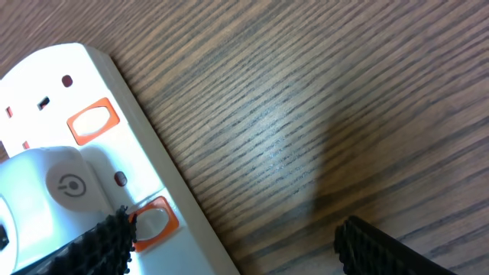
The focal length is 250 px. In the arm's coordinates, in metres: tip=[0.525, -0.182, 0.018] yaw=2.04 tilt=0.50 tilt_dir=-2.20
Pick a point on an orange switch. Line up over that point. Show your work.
Orange switch: pixel (152, 221)
Where the gripper would land: (255, 209)
Error right in the image: about -0.040 m
Error up in the image: about -0.002 m
Image right, in the arm's axes = (cos(yaw), sin(yaw)) = (cos(2.04), sin(2.04)) = (-0.452, 0.892)
Image up, in the arm's axes = (-sin(yaw), cos(yaw)) = (-0.892, -0.452)
Move = error right * image right + error up * image up = -0.040 * (-0.452, 0.892) + (-0.002) * (-0.892, -0.452) = (0.020, -0.035) m
Goal = tip + move = (0.525, -0.182) + (0.020, -0.035) = (0.545, -0.217) m
Distance to move = sqrt(0.020^2 + (-0.035)^2) = 0.040 m
Lined up before the move (within 0.02 m)? 0.040 >= 0.02, so no
